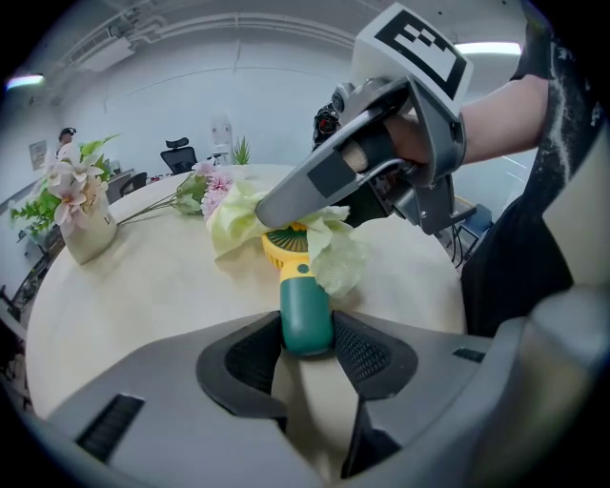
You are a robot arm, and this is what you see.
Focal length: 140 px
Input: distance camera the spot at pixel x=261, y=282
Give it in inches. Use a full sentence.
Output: From where the picture was taken, the spot at pixel x=261, y=282 is about 5.5 inches away.
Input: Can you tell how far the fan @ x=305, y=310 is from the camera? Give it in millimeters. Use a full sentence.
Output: The fan @ x=305, y=310 is at a depth of 102 millimeters.
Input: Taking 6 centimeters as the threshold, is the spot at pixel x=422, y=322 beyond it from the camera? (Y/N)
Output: Y.
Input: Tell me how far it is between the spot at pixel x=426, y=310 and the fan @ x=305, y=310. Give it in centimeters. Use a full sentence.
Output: The spot at pixel x=426, y=310 and the fan @ x=305, y=310 are 14.3 centimeters apart.
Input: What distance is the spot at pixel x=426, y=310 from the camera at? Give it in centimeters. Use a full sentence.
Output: The estimated depth of the spot at pixel x=426, y=310 from the camera is 12.7 centimeters.
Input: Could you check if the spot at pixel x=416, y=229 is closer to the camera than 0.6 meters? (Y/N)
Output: Y.
